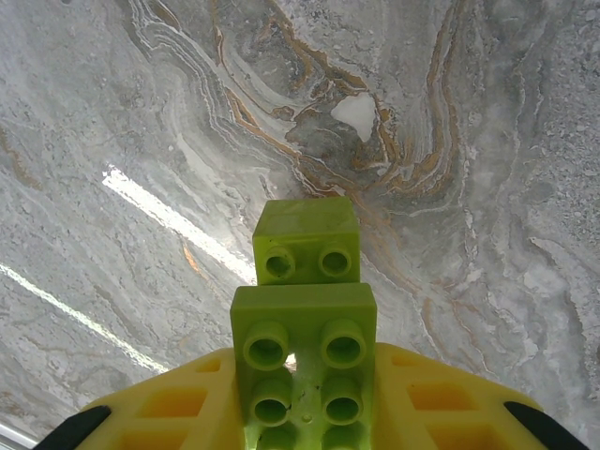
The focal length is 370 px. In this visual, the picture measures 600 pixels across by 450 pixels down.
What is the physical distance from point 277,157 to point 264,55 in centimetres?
4.5

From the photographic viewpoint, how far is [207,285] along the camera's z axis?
0.656 feet

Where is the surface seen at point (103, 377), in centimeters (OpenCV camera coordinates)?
(-12.3, 9.4, 22.5)

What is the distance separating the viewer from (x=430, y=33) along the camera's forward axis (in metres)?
0.154

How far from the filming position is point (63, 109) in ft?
0.558

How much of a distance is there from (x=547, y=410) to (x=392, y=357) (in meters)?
0.211

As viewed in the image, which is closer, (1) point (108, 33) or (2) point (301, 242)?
(2) point (301, 242)

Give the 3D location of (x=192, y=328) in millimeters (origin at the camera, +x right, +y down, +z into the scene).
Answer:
(-63, 59, 210)

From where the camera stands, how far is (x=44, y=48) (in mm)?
161

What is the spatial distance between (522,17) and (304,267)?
0.479 ft

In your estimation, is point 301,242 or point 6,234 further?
point 6,234

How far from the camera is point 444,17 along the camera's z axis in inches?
5.99

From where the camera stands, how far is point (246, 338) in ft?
0.252

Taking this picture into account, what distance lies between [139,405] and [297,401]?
3.4cm

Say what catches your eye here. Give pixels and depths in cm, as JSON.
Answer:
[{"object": "smaller green brick", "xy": [307, 234], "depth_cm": 9.1}, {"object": "wide studded green brick", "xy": [305, 352], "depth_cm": 7.9}]

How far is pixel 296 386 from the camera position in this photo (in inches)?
3.21

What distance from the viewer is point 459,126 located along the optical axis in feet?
0.548

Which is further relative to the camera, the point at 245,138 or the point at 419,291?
the point at 419,291
